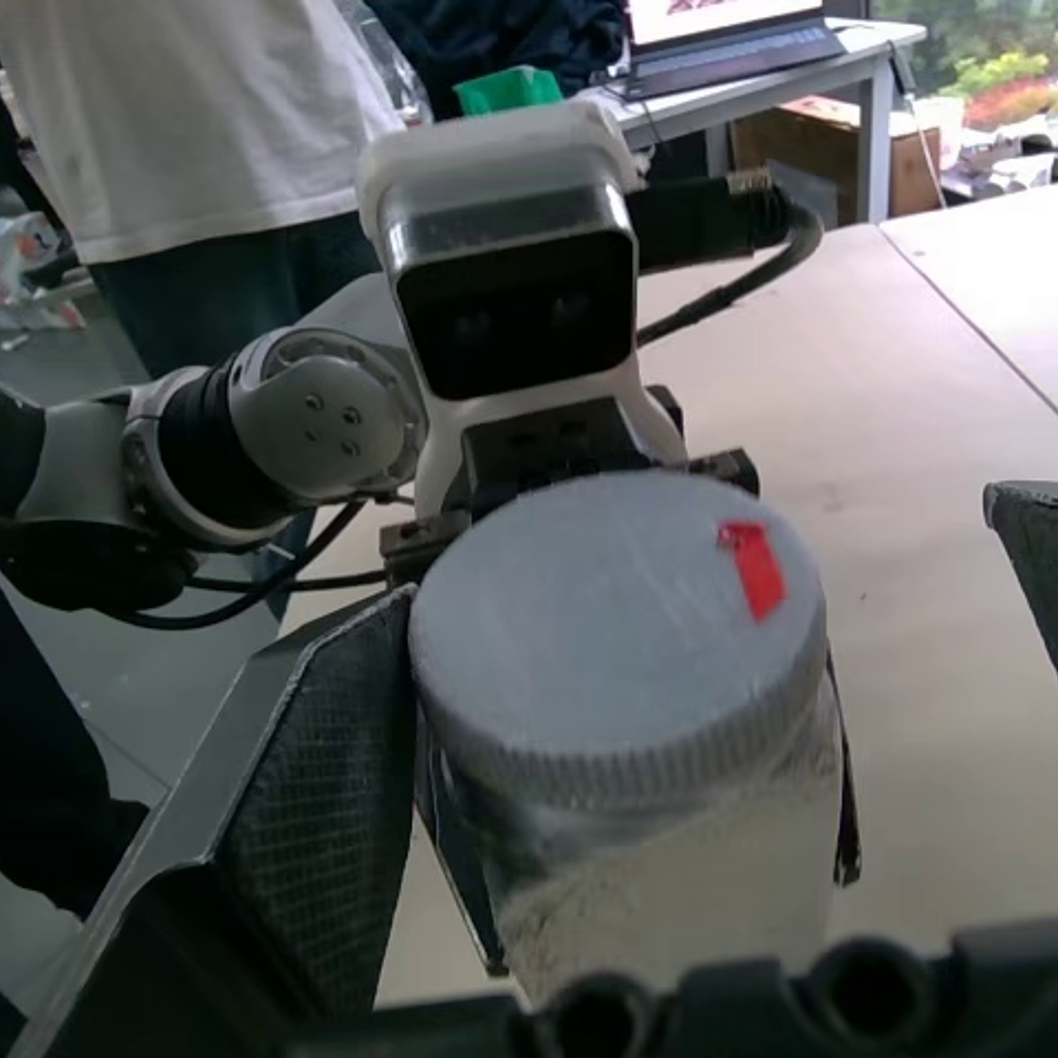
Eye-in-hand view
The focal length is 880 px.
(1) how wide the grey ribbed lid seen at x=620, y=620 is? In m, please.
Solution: About 0.043 metres.
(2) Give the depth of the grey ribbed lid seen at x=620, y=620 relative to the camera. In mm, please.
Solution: 91 millimetres, roughly.
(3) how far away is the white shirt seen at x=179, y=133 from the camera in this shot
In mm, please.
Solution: About 918 millimetres from the camera.
